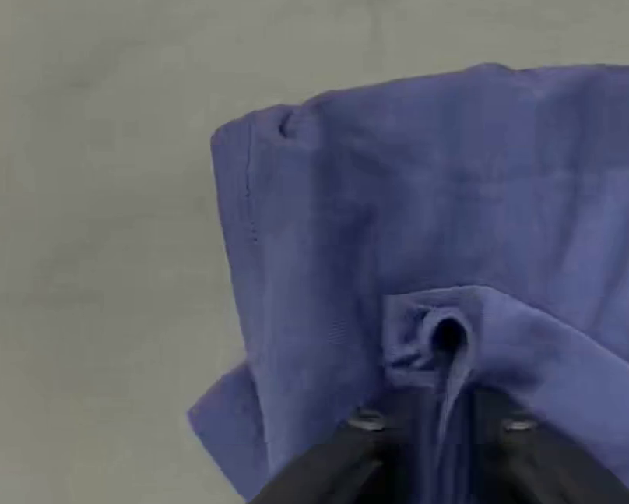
What is the distance between the camera and the spot at pixel (604, 57)?
[A] 14.8 cm
[B] 24.7 cm
=> [A] 14.8 cm
What is the distance between the camera and the spot at pixel (625, 11)?
[A] 8.8 cm
[B] 15.3 cm
=> [B] 15.3 cm
What is the distance between the camera and the spot at pixel (506, 206)?
[A] 10.8 cm
[B] 23.5 cm
=> [A] 10.8 cm
What is the distance between the camera and the spot at pixel (606, 35)?
[A] 15.0 cm
[B] 9.7 cm
=> [A] 15.0 cm
What is the distance between the camera and the spot at pixel (283, 47)?
[A] 11.2 cm
[B] 17.1 cm
=> [B] 17.1 cm
What is the distance between the camera and the spot at pixel (88, 47)?
[A] 19.1 cm
[B] 9.5 cm
[C] 38.4 cm
[D] 77.1 cm
=> [A] 19.1 cm
